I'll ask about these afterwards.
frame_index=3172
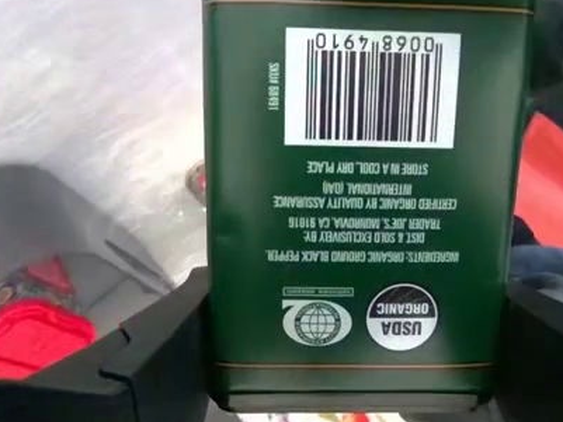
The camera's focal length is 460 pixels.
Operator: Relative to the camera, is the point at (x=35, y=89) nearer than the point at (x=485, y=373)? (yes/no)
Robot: no
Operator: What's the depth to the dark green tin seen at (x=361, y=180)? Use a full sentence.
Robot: The dark green tin seen at (x=361, y=180) lies at roughly 7.5 cm from the camera.
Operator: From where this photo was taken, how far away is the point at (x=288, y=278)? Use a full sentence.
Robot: The camera is separated from the point at (x=288, y=278) by 7.9 cm.
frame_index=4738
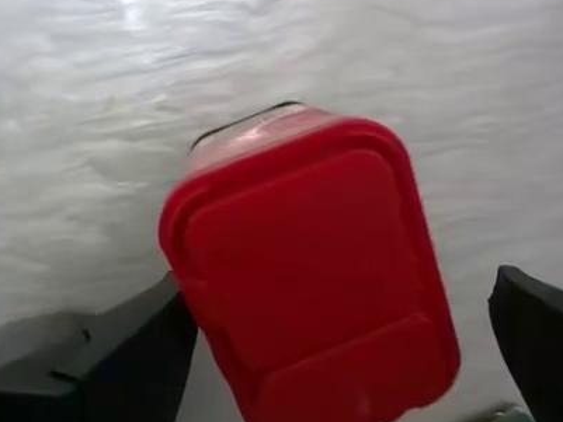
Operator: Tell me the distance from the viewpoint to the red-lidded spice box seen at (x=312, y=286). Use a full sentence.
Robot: The red-lidded spice box seen at (x=312, y=286) has a depth from the camera of 8.5 cm.
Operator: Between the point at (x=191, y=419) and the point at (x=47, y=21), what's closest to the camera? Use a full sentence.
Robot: Looking at the point at (x=191, y=419) and the point at (x=47, y=21), the camera sits closer to the point at (x=47, y=21).
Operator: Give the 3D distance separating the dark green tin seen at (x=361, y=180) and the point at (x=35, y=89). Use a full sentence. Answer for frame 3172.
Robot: Going straight from the dark green tin seen at (x=361, y=180) to the point at (x=35, y=89) covers 19.6 cm.
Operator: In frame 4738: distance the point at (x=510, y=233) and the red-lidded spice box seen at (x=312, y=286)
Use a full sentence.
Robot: Measured point to point, the point at (x=510, y=233) and the red-lidded spice box seen at (x=312, y=286) are 12.5 cm apart.
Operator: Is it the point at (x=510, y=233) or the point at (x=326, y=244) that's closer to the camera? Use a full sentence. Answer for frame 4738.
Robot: For the point at (x=510, y=233) versus the point at (x=326, y=244), closer to the camera is the point at (x=326, y=244).
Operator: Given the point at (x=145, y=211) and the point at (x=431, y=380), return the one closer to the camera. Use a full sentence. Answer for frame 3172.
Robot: Measured from the camera, the closer of the point at (x=145, y=211) and the point at (x=431, y=380) is the point at (x=431, y=380).
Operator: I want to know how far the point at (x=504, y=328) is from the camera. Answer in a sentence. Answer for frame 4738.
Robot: The distance from the camera to the point at (x=504, y=328) comes out to 9.6 cm.
